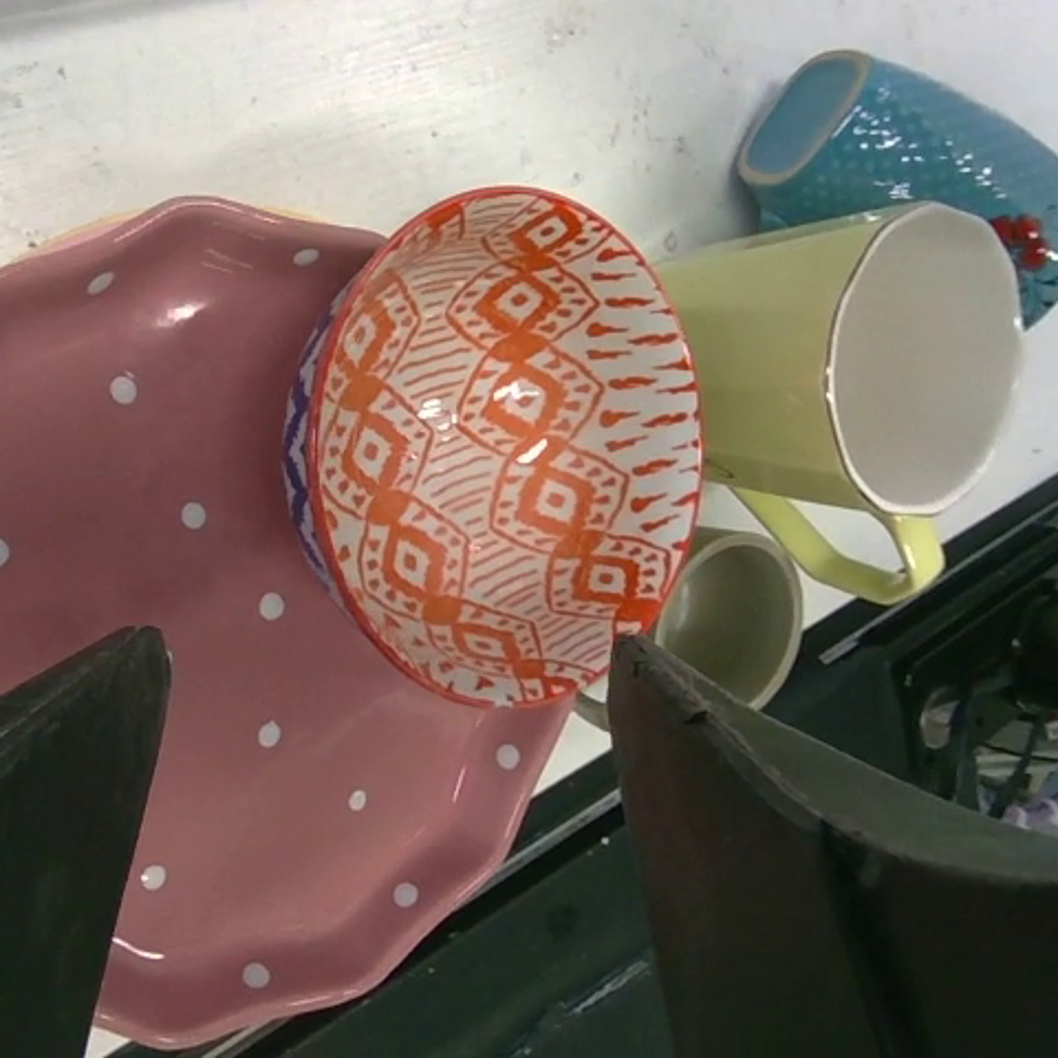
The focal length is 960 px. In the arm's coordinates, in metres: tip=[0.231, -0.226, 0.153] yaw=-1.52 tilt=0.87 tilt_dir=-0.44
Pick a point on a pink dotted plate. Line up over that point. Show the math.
Pink dotted plate: at (56, 505)
Going straight down, the gripper lands at: (209, 558)
Error right in the picture ≈ -0.035 m
Error up in the picture ≈ 0.015 m
Picture right, in the arm's axes = (cos(yaw), sin(yaw)) = (cos(-1.52), sin(-1.52)) = (0.051, -0.999)
Picture up, in the arm's axes = (-sin(yaw), cos(yaw)) = (0.999, 0.051)
Move = error right × picture right + error up × picture up = -0.035 × (0.051, -0.999) + 0.015 × (0.999, 0.051) = (0.013, 0.036) m
New position = tip + move = (0.231, -0.226) + (0.013, 0.036) = (0.244, -0.190) m
Distance to move = √(0.013² + 0.036²) = 0.038 m
Already lined up (within 0.02 m)? 0.038 ≥ 0.02, so no
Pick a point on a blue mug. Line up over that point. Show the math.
Blue mug: at (867, 137)
Going straight down, the gripper lands at: (209, 558)
Error right in the picture ≈ 0.213 m
Error up in the picture ≈ 0.123 m
Picture right, in the arm's axes = (cos(yaw), sin(yaw)) = (cos(-1.52), sin(-1.52)) = (0.051, -0.999)
Picture up, in the arm's axes = (-sin(yaw), cos(yaw)) = (0.999, 0.051)
Move = error right × picture right + error up × picture up = 0.213 × (0.051, -0.999) + 0.123 × (0.999, 0.051) = (0.134, -0.207) m
New position = tip + move = (0.231, -0.226) + (0.134, -0.207) = (0.365, -0.433) m
Distance to move = √(0.134² + (-0.207)²) = 0.247 m
Already lined up (within 0.02 m)? 0.247 ≥ 0.02, so no
